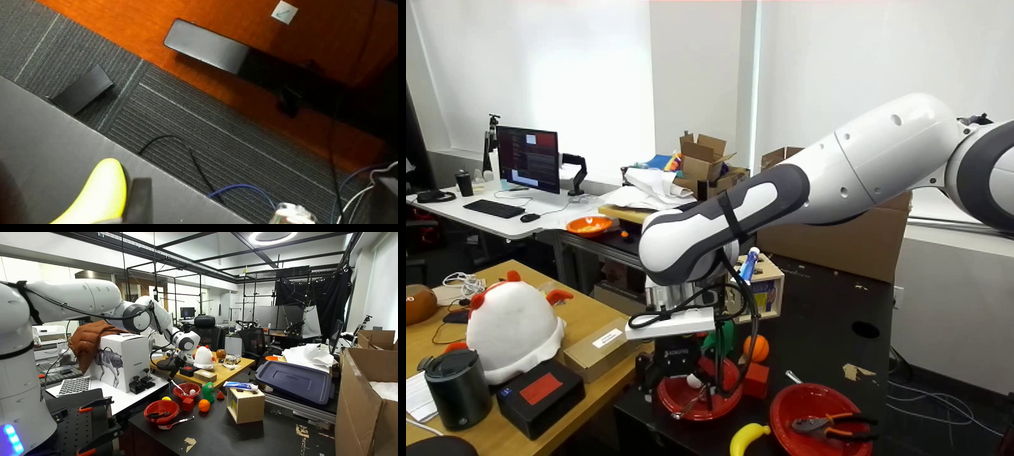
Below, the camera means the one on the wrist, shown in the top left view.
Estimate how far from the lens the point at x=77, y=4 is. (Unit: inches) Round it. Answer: 48 inches
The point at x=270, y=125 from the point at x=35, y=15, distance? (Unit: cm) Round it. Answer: 75 centimetres
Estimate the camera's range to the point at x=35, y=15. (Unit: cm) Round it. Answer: 120 centimetres
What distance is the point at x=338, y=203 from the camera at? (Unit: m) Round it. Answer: 0.99 metres
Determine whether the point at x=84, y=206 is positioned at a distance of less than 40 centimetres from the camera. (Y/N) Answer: Y
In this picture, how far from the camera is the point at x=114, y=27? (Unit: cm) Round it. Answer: 118 centimetres
